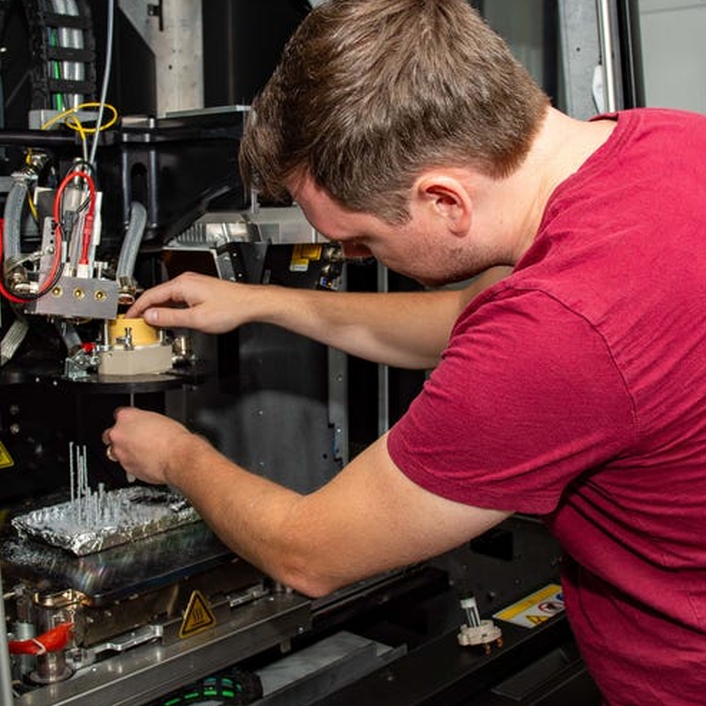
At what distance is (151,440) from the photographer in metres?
1.53

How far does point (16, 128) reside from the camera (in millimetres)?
1951

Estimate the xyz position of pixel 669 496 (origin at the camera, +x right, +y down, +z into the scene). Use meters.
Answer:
(0.34, 0.15, 1.13)

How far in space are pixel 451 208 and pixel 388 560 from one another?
416 millimetres

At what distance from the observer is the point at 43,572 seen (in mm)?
1607

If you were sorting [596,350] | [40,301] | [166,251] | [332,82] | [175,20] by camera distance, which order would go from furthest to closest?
1. [175,20]
2. [166,251]
3. [40,301]
4. [332,82]
5. [596,350]

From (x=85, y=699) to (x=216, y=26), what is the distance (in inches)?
58.9

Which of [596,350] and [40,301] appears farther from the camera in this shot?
[40,301]

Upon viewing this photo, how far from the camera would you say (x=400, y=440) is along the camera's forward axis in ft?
3.72

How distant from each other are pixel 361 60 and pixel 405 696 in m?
0.97

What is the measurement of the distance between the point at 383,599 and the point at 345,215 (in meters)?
1.02

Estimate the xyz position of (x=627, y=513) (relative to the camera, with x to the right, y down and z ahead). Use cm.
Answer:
(31, 18, 118)

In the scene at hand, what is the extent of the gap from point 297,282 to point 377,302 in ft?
0.70

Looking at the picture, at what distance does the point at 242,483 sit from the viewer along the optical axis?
4.54ft

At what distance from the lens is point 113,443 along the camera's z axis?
5.21 feet

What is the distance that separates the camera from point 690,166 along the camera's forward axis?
3.73ft

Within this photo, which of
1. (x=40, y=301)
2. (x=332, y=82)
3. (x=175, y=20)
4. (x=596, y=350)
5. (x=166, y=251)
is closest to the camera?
(x=596, y=350)

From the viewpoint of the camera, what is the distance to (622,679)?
1.35m

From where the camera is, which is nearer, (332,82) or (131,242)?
(332,82)

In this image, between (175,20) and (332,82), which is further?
(175,20)

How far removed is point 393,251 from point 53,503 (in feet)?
2.93

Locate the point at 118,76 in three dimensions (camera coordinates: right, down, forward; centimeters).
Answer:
(-49, -57, 221)

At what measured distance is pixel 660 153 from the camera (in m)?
1.15
